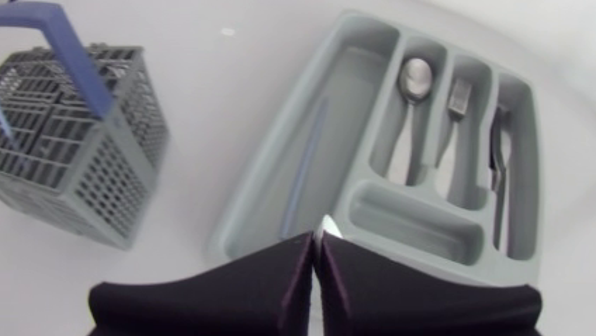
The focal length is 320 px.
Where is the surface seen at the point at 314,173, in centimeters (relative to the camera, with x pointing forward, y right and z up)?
(31.9, 1.6, -0.6)

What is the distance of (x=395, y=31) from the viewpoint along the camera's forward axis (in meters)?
0.374

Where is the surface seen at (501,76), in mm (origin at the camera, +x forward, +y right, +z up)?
(349, 267, 120)

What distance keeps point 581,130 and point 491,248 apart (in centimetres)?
37.2

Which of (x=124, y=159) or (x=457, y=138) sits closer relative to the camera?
(x=124, y=159)

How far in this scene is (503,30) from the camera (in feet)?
1.689

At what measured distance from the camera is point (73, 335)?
217mm

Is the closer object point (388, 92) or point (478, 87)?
point (388, 92)

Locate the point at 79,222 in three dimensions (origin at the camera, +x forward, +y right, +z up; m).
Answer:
(0.215, -0.180, -0.046)

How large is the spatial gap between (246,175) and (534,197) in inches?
11.30

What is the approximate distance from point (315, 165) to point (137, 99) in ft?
0.600

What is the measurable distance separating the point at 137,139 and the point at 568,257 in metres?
0.479

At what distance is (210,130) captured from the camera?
346 millimetres

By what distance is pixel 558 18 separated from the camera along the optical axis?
42.7cm

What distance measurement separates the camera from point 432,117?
0.335 metres

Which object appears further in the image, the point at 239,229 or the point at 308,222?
the point at 308,222

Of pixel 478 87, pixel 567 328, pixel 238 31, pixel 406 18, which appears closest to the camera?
pixel 567 328

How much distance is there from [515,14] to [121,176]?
0.697 metres

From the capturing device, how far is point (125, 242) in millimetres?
261

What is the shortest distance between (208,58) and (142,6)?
0.242m

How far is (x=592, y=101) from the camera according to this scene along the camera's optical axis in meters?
0.516

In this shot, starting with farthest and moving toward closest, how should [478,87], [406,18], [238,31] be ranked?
[406,18], [238,31], [478,87]

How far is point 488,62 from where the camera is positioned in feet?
1.151
